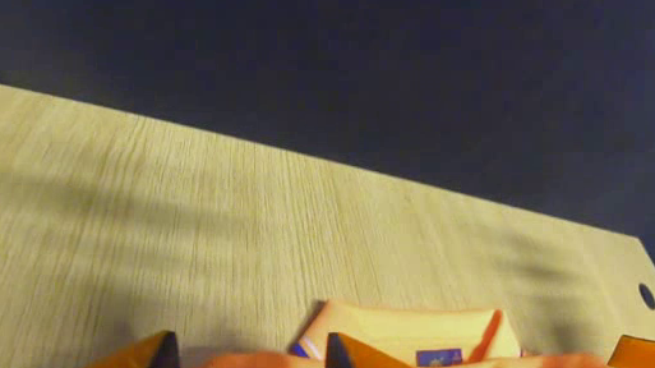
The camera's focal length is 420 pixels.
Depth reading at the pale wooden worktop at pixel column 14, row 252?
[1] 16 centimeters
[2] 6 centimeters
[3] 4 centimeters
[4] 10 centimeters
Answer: [1]
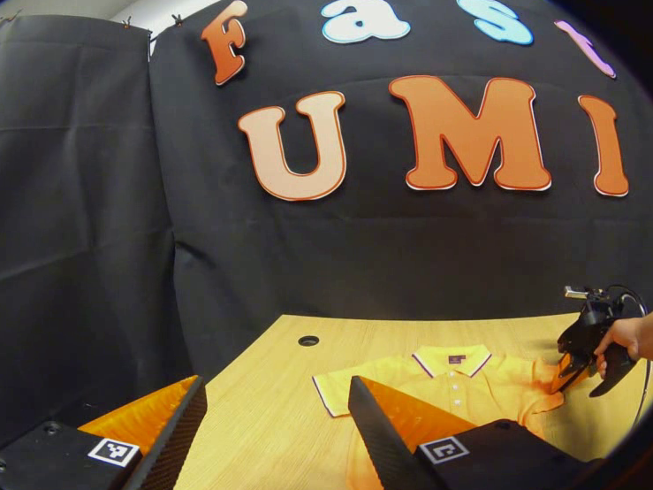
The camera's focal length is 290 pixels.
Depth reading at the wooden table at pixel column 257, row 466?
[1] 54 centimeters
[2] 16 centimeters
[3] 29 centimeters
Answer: [3]
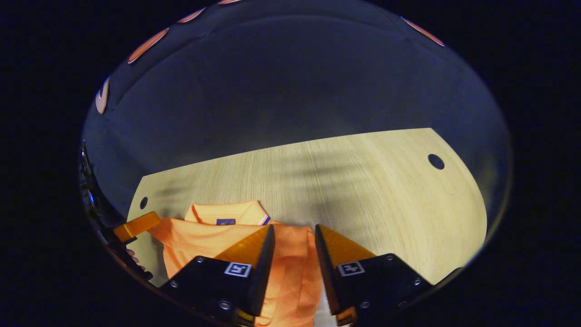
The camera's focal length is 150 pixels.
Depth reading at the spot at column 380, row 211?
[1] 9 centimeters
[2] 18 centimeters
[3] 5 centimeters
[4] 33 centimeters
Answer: [2]
